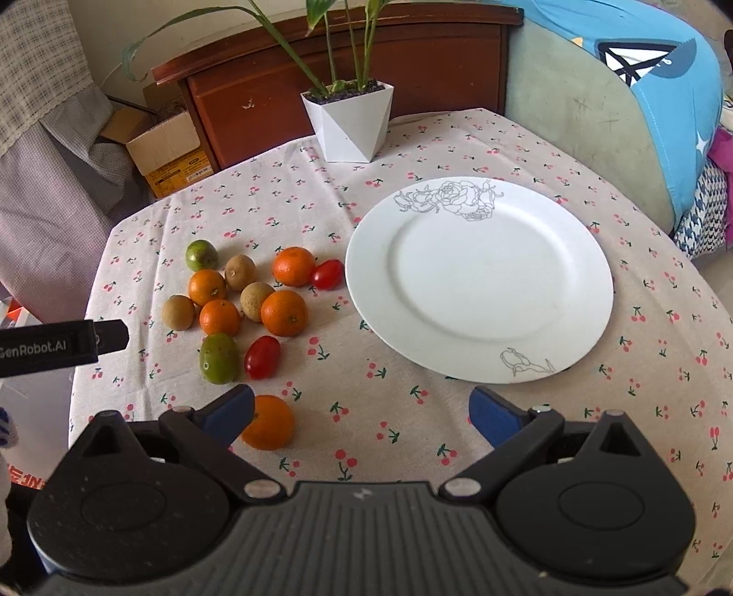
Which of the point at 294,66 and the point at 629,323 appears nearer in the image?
the point at 629,323

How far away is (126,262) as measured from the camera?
1.033 feet

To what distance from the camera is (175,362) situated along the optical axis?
0.228 metres

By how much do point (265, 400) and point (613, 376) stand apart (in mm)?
223

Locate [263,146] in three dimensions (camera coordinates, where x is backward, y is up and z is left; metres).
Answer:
(-0.401, 0.213, 0.129)

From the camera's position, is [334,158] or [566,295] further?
[334,158]

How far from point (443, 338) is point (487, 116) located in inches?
15.27

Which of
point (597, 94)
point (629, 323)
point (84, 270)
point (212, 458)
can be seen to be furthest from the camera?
point (84, 270)

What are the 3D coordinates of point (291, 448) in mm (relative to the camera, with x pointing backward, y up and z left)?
(-185, -82, 41)

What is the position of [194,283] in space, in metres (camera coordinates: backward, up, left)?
(-0.242, 0.019, 0.130)

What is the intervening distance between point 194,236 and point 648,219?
479 millimetres

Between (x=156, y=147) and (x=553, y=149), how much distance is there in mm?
585

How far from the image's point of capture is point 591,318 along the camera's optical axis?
0.633ft

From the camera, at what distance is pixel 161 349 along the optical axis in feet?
0.778

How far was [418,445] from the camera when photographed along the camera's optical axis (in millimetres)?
177

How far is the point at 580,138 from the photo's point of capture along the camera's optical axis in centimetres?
34.3

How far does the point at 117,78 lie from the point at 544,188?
869 mm

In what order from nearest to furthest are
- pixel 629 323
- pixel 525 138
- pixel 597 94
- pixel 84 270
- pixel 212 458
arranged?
pixel 212 458 → pixel 629 323 → pixel 597 94 → pixel 525 138 → pixel 84 270

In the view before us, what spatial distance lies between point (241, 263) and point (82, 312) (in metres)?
0.461

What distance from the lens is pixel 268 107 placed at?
36.1 centimetres

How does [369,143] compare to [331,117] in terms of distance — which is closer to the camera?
[331,117]

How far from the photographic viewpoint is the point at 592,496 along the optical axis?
0.045 meters

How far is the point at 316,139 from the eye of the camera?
410 millimetres
